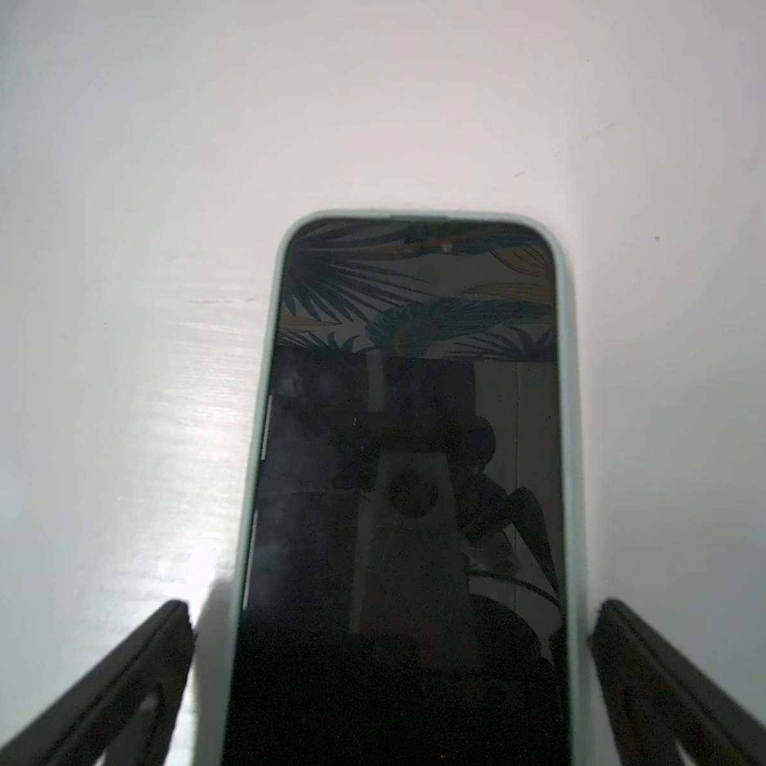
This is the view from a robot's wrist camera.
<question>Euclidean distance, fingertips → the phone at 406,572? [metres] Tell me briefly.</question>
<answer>The gap between the jaw tips and the phone at 406,572 is about 0.011 metres.</answer>
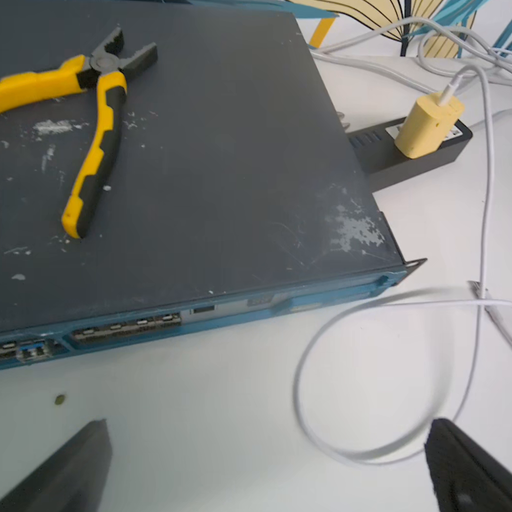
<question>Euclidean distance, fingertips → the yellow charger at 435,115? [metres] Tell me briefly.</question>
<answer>The gap between the jaw tips and the yellow charger at 435,115 is about 0.271 metres.</answer>
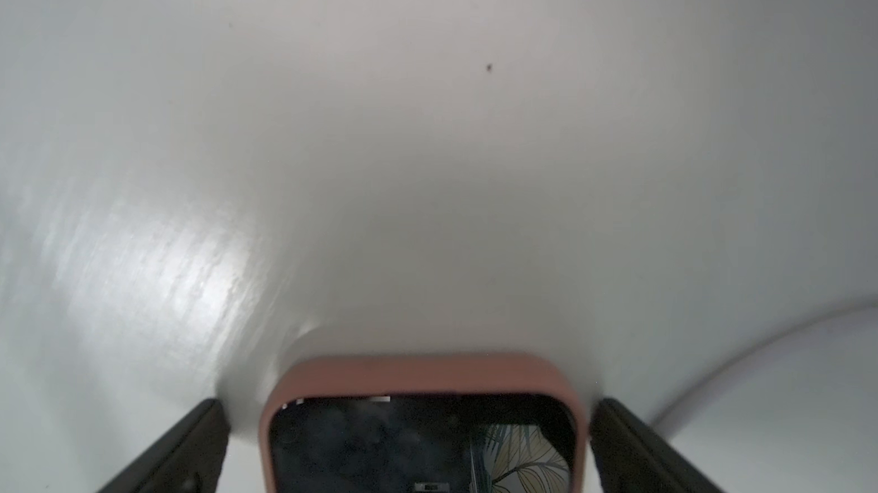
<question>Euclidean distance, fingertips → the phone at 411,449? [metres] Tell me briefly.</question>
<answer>The gap between the jaw tips and the phone at 411,449 is about 0.009 metres.</answer>
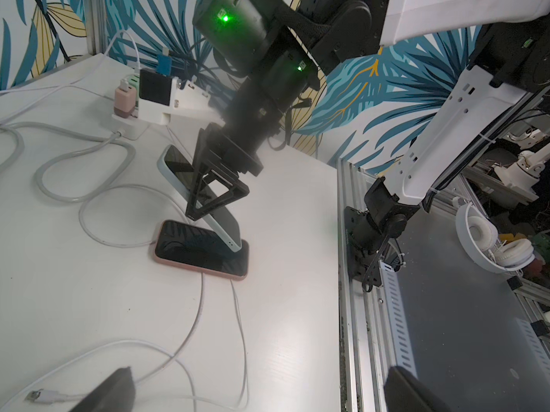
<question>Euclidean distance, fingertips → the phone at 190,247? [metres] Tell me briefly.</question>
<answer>The gap between the jaw tips and the phone at 190,247 is about 0.338 metres.</answer>
